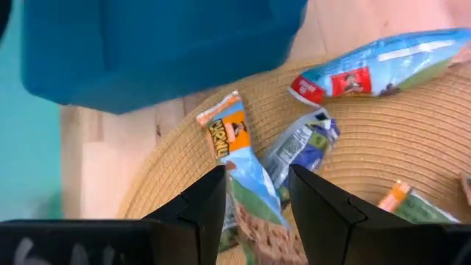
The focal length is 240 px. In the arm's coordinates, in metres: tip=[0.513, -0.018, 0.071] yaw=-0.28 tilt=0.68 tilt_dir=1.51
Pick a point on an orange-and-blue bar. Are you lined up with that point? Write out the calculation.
Orange-and-blue bar: at (239, 168)
Where the gripper would land, going straight down: (264, 184)
Gap right in the image ≈ -0.015 m
Gap up in the image ≈ 0.010 m
Image right, in the arm's axes = (cos(yaw), sin(yaw)) = (cos(-0.28), sin(-0.28)) = (0.961, -0.276)
Image up, in the arm's axes = (-sin(yaw), cos(yaw)) = (0.276, 0.961)
Move = gap right · image right + gap up · image up = -0.015 · (0.961, -0.276) + 0.010 · (0.276, 0.961) = (-0.012, 0.014) m
New position = tip + move = (0.513, -0.018) + (-0.012, 0.014) = (0.501, -0.004) m
Distance to move = √((-0.012)² + 0.014²) = 0.018 m
Lined up (within 0.02 m)? 0.018 < 0.02, so yes
